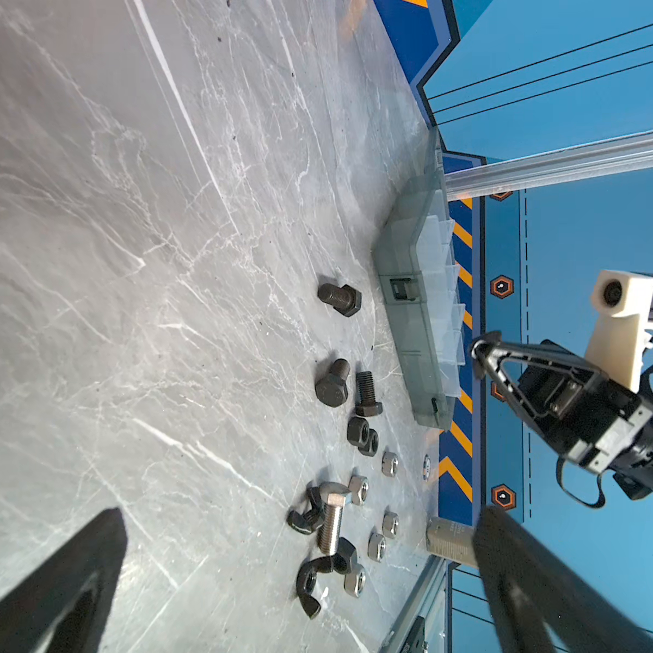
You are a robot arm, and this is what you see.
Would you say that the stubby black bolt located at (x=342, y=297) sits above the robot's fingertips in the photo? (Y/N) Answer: Y
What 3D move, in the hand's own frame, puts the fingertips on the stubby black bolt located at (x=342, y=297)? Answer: right: 3.7 cm, down: 3.5 cm, forward: 22.2 cm
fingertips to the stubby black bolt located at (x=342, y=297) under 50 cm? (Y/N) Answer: Y
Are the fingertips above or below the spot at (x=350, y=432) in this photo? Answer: below
